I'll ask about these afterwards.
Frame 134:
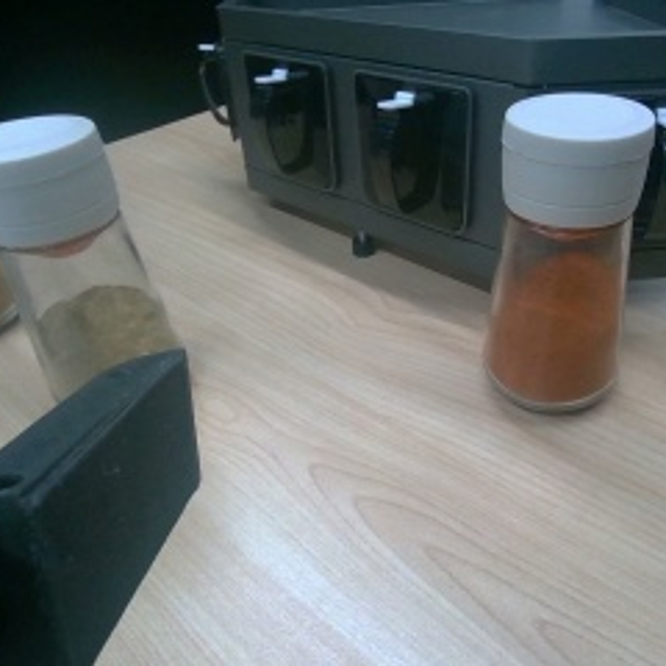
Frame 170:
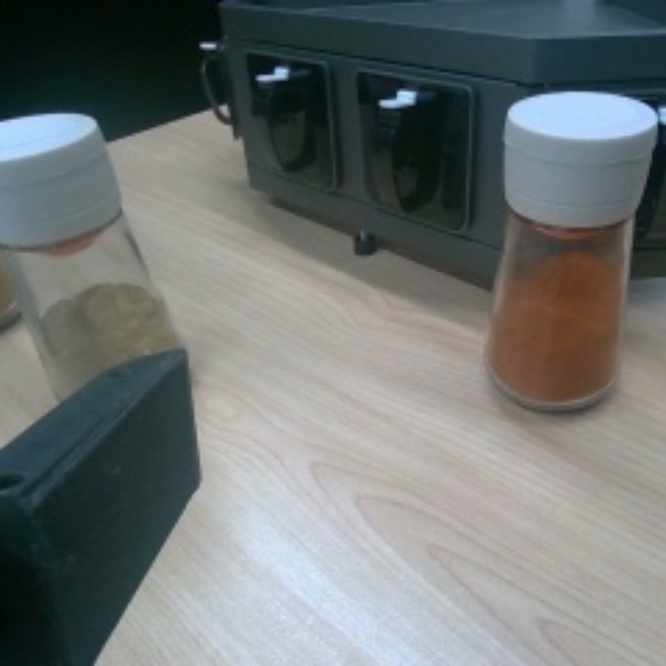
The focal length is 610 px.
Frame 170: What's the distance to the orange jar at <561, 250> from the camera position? 24.9cm
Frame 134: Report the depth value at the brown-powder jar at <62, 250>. 25.6cm
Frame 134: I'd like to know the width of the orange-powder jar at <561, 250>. 5.6cm
